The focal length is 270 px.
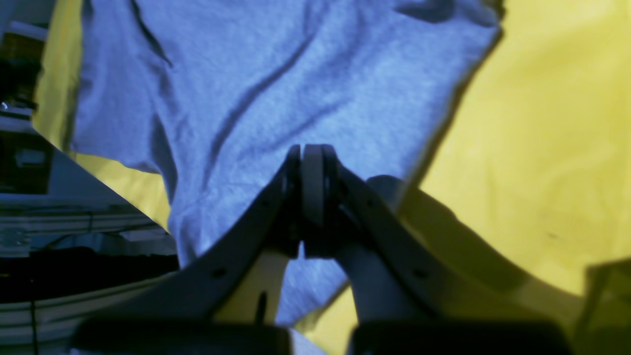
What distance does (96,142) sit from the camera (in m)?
0.409

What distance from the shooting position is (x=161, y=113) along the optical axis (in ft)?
0.999

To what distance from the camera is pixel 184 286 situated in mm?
55

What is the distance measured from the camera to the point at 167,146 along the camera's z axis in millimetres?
302

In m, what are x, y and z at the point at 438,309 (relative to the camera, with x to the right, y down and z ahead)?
(0.023, 0.025, 0.051)

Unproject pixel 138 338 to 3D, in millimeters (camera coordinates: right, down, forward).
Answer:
(-25, 23, 38)

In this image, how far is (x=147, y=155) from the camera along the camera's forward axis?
315 millimetres

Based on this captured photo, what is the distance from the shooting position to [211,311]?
0.050 meters

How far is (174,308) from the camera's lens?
50mm

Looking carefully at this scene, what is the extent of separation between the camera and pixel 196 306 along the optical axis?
51 mm

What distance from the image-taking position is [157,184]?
0.318m

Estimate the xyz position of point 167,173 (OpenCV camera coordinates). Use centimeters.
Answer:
(-16.2, -0.5, 29.5)
